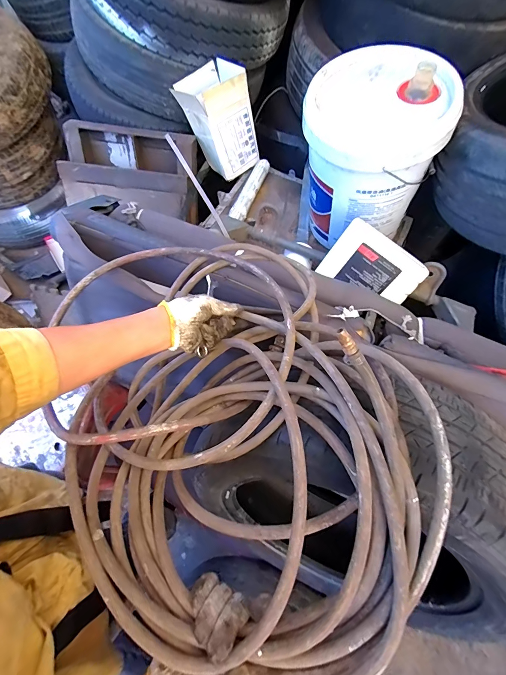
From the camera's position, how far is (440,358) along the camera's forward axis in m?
0.566

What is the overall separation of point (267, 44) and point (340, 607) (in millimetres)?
1309

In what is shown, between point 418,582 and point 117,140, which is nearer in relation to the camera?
point 418,582

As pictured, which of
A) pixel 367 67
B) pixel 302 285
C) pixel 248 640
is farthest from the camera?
pixel 367 67

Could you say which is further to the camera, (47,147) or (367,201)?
(47,147)

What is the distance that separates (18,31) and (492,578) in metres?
2.129

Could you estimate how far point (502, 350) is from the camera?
0.664 m

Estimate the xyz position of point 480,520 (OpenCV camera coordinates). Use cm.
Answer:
(27.2, 21.9, 39.2)

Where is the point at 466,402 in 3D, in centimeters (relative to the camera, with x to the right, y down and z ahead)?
(32.9, 10.0, 50.6)

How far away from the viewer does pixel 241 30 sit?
0.884 m

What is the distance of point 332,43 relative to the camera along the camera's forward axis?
2.995 ft

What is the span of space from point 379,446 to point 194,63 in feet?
3.595

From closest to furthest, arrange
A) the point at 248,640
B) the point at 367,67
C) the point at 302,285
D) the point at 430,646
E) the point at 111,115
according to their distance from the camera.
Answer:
1. the point at 248,640
2. the point at 302,285
3. the point at 367,67
4. the point at 111,115
5. the point at 430,646

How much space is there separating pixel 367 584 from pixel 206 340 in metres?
0.352

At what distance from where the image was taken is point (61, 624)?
39.2 centimetres

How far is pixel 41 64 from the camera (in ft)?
4.275

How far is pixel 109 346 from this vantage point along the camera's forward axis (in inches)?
15.40

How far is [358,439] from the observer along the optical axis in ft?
1.218

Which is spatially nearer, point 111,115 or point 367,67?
point 367,67

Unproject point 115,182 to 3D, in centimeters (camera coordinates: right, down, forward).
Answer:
(-45.4, -51.2, 108.3)

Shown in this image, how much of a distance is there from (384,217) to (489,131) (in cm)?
25.5

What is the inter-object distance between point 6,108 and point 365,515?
169.8cm

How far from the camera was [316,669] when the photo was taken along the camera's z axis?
32.5 cm
